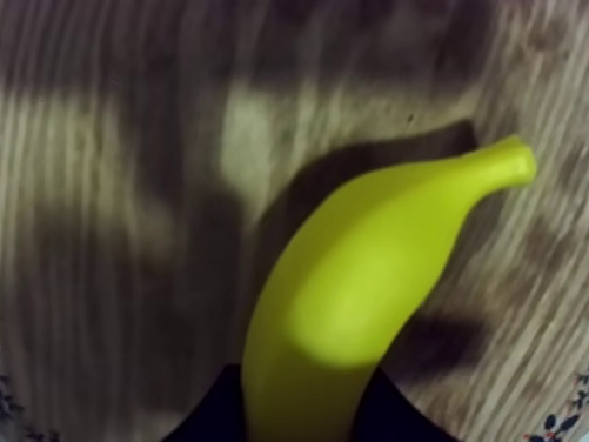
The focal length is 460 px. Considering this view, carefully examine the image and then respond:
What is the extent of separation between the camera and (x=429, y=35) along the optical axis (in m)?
0.112

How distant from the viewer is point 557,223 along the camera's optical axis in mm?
128

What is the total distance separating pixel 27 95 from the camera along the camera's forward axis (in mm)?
115

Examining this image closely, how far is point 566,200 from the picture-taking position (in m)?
0.126

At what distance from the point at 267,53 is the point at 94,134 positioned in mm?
54

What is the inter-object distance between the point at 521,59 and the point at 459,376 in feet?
0.351

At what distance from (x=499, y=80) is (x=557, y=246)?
5.8 centimetres

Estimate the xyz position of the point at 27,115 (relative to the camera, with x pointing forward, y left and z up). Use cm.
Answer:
(11.8, 8.0, 3.2)

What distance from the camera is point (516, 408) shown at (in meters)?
0.149

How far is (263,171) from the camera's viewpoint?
4.93 inches

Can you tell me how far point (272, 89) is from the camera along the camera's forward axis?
0.118 m

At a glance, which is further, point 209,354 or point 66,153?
point 209,354

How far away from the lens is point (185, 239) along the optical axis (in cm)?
13.2

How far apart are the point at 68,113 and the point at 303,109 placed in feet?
0.223

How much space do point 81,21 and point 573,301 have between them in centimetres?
18.1

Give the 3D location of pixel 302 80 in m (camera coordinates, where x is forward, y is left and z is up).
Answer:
(0.117, -0.002, 0.037)

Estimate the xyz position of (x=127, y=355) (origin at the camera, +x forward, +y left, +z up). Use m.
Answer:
(0.145, 0.057, -0.046)

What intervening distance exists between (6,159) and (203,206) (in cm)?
6.7

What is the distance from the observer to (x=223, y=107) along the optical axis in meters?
0.119
